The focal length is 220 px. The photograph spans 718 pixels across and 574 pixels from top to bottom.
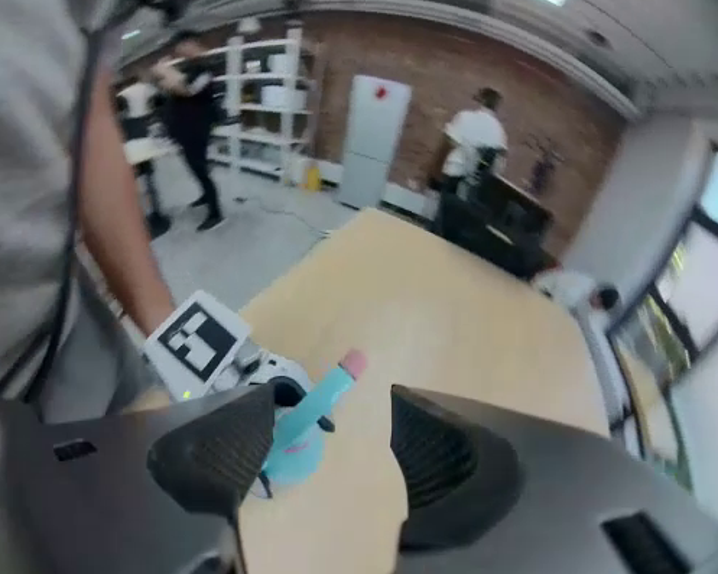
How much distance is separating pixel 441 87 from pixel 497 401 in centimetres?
306.1

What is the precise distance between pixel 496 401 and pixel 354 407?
31.1cm

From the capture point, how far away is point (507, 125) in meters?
1.966

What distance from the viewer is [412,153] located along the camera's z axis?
8.333 feet

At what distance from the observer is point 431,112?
7.095 ft

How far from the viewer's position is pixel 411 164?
2619mm

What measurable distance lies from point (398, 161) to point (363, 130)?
76.8 centimetres

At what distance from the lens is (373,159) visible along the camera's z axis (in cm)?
221.3

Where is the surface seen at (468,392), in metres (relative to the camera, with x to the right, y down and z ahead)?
(0.223, 0.211, 0.400)

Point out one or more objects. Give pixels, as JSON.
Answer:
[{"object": "bottle", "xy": [295, 438]}]

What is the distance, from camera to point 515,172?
2248 millimetres

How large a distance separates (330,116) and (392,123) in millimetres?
1135

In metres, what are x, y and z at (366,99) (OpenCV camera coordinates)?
(0.127, -1.931, 1.823)

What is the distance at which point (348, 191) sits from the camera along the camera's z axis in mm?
2505

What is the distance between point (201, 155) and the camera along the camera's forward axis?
1208 millimetres
